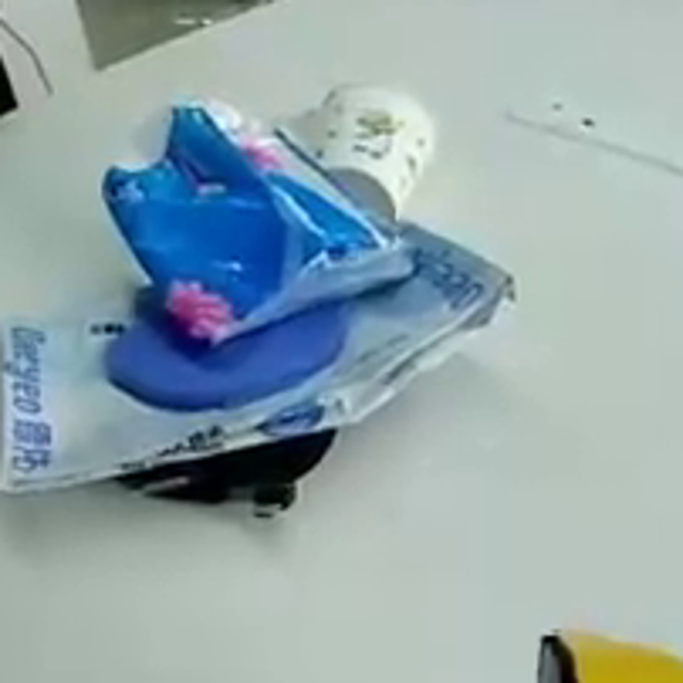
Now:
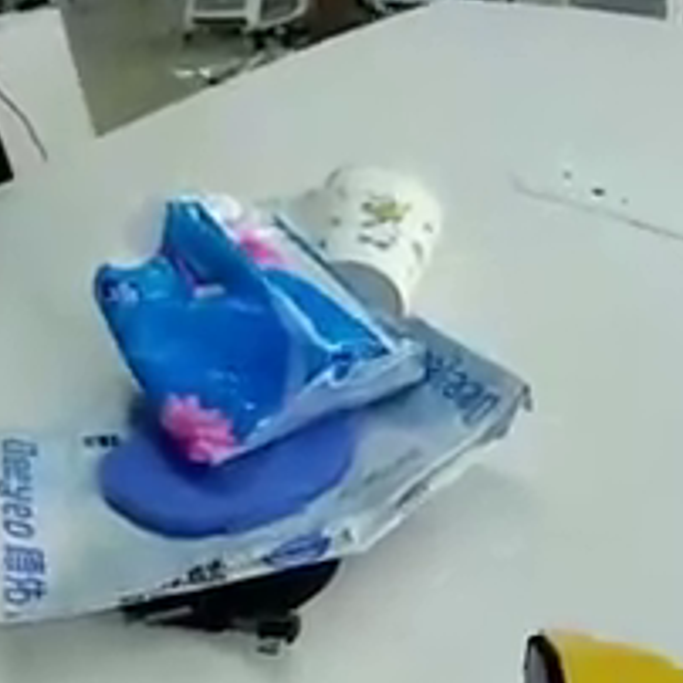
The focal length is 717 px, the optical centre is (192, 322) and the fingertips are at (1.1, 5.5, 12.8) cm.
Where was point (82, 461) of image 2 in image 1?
[88, 347]
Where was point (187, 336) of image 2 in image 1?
[190, 229]
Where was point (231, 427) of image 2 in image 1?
[231, 308]
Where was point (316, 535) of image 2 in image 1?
[310, 404]
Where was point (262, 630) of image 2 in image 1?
[258, 497]
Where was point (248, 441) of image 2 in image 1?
[247, 320]
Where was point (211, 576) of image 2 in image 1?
[210, 444]
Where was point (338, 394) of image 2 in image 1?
[332, 279]
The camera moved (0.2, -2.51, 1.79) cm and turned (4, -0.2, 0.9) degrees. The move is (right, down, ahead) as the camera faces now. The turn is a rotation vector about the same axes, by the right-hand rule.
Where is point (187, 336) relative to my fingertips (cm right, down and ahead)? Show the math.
In image 1: (190, 229)
Lens distortion: small
With the camera's turn undone = (190, 229) rotated by (-4, 0.2, -0.9) degrees = (191, 280)
Parallax in y = 280 − 336 = -56 px
Pixels from centre = 280 − 322 = -42 px
Depth = (focal length × move down − pixels from centre × move ahead) / parallax = (717 × (-2.51) − (-42) × 1.79) / (-56) = (-1799.67 − (-75.18)) / (-56) = -1724.49 / (-56) = 30.8 cm
Right of the camera = (x − centre x) × depth / focal length = (187 − 192) × 30.8 / 717 = -0.2 cm
Down from the camera = (y − centre y) × depth / focal length = (336 − 322) × 30.8 / 717 = 0.6 cm
Offset = (right, down, depth) − fingertips = (-0.2, 0.6, 30.8) − (1.1, 5.5, 12.8) = (-1.3, -4.9, 18.0) cm
Would the fingertips close on that exact spot? no
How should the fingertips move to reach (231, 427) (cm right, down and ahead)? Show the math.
In image 1: (231, 308)
Lens distortion: small
With the camera's turn undone = (231, 308) rotated by (-4, 0.2, -0.9) degrees = (234, 357)
Parallax in y = 357 − 427 = -70 px
Pixels from centre = 357 − 322 = 35 px
Depth = (focal length × move down − pixels from centre × move ahead) / parallax = (717 × (-2.51) − 35 × 1.79) / (-70) = (-1799.67 − 62.65) / (-70) = -1862.32 / (-70) = 26.6 cm
Right of the camera = (x − centre x) × depth / focal length = (231 − 192) × 26.6 / 717 = 1.4 cm
Down from the camera = (y − centre y) × depth / focal length = (427 − 322) × 26.6 / 717 = 3.9 cm
Offset = (right, down, depth) − fingertips = (1.4, 3.9, 26.6) − (1.1, 5.5, 12.8) = (0.3, -1.6, 13.8) cm
Would the fingertips close on that exact spot? no
